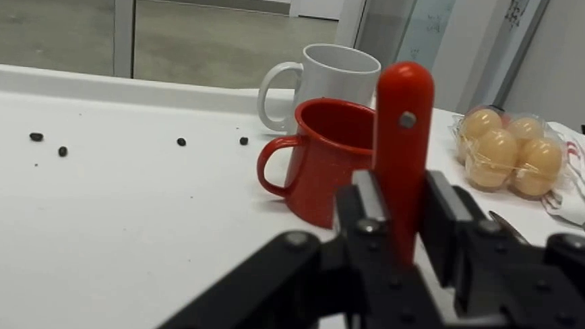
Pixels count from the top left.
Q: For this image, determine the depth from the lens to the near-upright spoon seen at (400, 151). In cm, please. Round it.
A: It's roughly 16 centimeters from the lens.
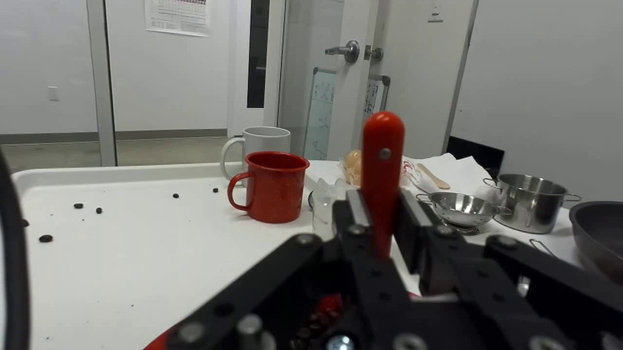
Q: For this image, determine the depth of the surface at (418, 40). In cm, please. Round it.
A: It's roughly 127 centimeters from the lens.
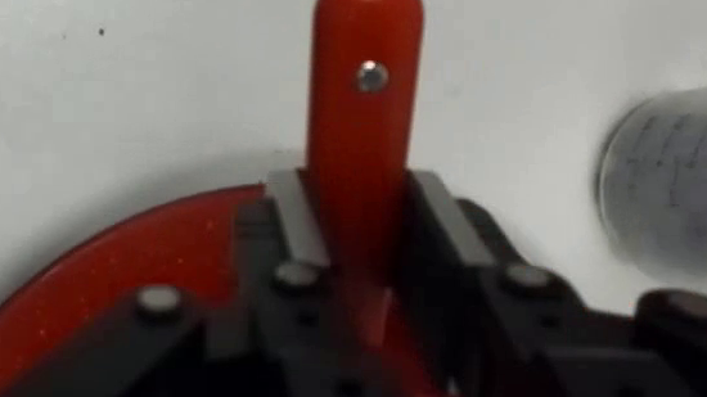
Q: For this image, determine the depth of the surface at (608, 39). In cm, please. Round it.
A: It's roughly 35 centimeters from the lens.
